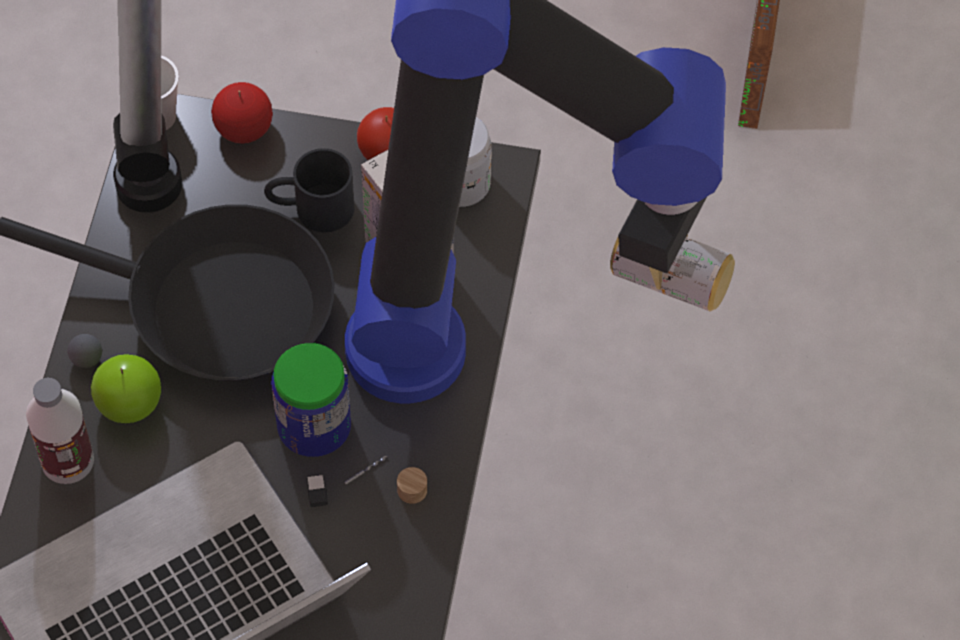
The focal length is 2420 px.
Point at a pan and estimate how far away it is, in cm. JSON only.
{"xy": [216, 287], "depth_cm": 287.0}
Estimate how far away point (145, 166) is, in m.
2.851
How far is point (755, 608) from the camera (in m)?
3.649
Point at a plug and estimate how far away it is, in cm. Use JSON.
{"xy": [317, 492], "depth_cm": 272.7}
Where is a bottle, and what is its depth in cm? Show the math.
Location: (59, 432)
Endpoints: (33, 438), (84, 422)
Size in the image = √((84 − 33)² + (438 − 422)²) = 53 px
True size ≈ 5.7 cm
Depth = focal length × true size ÷ size in the image = 2420 × 5.7 ÷ 53 = 260.3 cm
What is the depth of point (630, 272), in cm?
260.7
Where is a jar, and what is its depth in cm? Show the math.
Location: (311, 400)
Endpoints: (274, 403), (348, 396)
Size in the image = √((348 − 274)² + (403 − 396)²) = 74 px
True size ≈ 8.2 cm
Depth = focal length × true size ÷ size in the image = 2420 × 8.2 ÷ 74 = 268.2 cm
